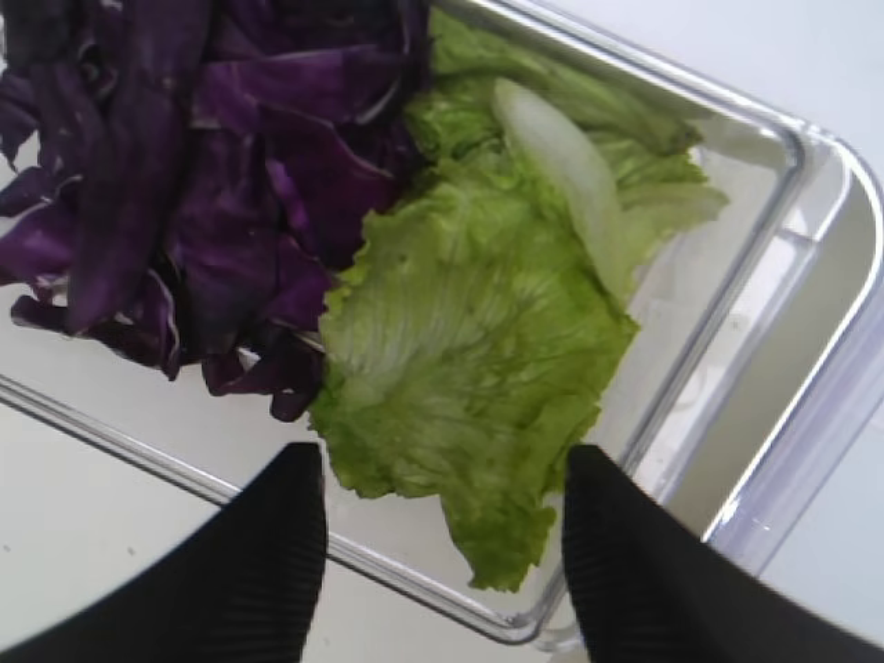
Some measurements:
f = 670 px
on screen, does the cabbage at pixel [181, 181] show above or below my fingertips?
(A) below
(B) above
(B)
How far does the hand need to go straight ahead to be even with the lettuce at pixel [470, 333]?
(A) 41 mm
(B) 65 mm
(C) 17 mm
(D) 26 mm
(B)
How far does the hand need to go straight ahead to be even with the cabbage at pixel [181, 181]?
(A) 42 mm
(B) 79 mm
(B)
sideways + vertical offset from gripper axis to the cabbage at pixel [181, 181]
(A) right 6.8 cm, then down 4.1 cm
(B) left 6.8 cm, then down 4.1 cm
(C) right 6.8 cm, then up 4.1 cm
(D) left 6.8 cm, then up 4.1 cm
(D)
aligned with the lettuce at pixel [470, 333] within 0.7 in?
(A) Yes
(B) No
(A)
